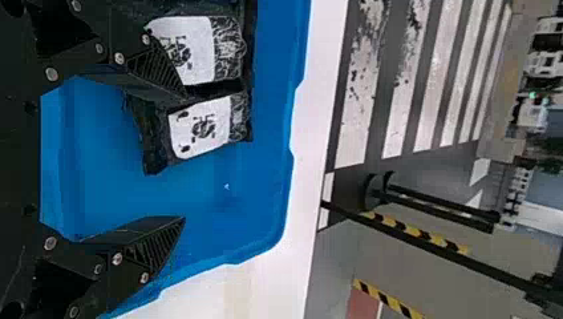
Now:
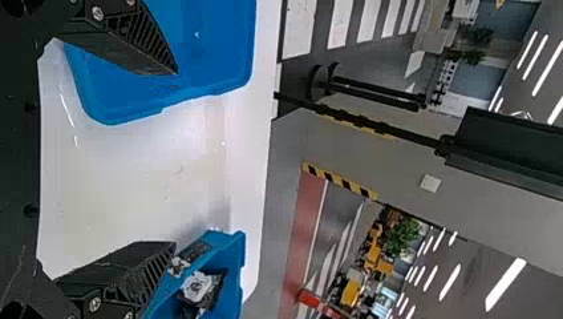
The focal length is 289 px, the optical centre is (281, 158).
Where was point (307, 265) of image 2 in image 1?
out of view
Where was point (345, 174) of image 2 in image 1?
[404, 300]
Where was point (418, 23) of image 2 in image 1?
[480, 131]
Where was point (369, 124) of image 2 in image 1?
[432, 248]
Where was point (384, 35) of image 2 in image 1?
[443, 144]
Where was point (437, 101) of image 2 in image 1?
[512, 211]
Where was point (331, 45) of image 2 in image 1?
[386, 155]
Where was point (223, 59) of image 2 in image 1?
[252, 214]
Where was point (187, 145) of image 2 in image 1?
[202, 305]
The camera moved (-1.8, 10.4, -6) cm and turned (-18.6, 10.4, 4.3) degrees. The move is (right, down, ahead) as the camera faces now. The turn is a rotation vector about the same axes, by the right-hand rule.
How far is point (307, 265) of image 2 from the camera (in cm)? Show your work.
In image 1: out of view, so can't triangulate
Depth ≈ 464.2 cm
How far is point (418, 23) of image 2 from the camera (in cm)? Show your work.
In image 1: (480, 131)
Lens distortion: small
Without the rotation = (480, 131) rotated by (18.6, -10.4, -4.3) degrees = (418, 24)
Shift in y = 24 − 23 = 1 px, too small to triangulate
Depth ≈ 555.5 cm
